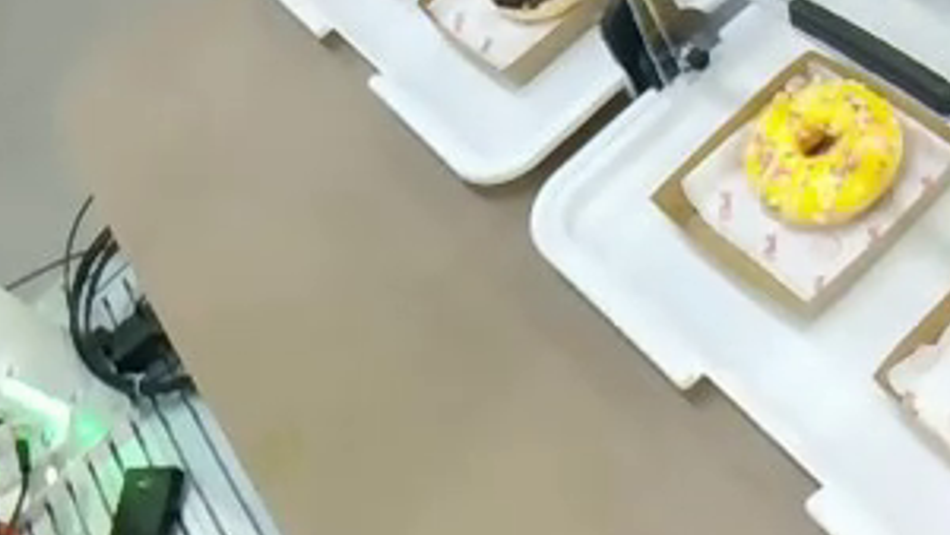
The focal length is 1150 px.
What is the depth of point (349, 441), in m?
0.724
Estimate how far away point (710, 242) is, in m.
0.669
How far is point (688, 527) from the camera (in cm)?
59.7
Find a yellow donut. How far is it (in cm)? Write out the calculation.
Pixel: (824, 147)
Endpoints: (748, 153), (900, 153)
Size in the image = 900 - 748 = 152 px
True size ≈ 9.1 cm
Distance from the camera = focal length × true size / size in the image = 1150 × 9.1 / 152 = 68.8 cm
